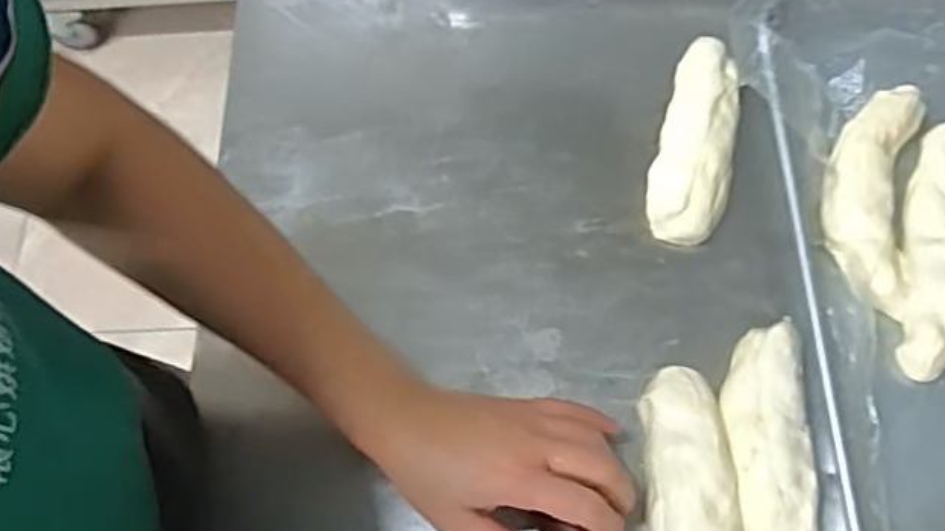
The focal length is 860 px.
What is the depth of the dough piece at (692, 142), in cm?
60.5
